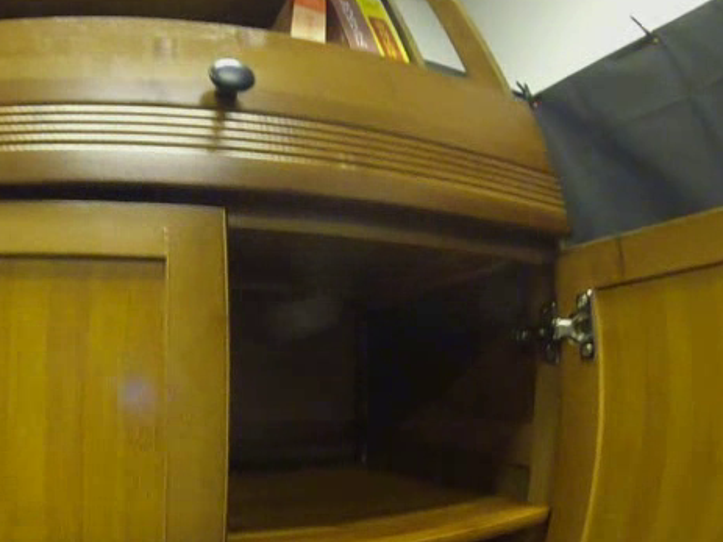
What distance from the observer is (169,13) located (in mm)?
706

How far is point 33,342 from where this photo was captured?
198mm

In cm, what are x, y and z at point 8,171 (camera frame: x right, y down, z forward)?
(-17.6, -6.8, 21.1)

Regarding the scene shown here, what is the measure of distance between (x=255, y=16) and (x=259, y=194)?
2.165 feet

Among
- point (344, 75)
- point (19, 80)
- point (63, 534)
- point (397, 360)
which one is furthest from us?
point (397, 360)

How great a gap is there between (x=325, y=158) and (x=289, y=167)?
28mm

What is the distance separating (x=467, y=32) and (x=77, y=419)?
57.8 centimetres

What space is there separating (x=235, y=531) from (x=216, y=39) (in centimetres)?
39.8

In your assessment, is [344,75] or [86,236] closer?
[86,236]

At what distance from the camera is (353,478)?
0.52m

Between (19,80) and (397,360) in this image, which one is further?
(397,360)

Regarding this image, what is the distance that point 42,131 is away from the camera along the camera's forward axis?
0.750ft

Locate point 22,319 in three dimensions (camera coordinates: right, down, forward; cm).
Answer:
(-16.1, 2.4, 19.8)

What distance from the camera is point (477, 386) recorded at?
19.03 inches

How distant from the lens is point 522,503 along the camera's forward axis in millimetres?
377

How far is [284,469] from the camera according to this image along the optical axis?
0.60 m

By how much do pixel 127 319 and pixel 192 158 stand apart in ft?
0.36

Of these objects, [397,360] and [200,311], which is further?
[397,360]

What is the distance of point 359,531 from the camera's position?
12.41 inches

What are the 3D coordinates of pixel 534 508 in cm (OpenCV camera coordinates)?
(16.3, 19.8, 35.5)

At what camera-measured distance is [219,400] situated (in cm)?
23.8

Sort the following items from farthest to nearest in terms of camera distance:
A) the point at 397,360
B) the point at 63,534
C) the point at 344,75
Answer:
the point at 397,360, the point at 344,75, the point at 63,534

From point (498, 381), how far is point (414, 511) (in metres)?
0.15
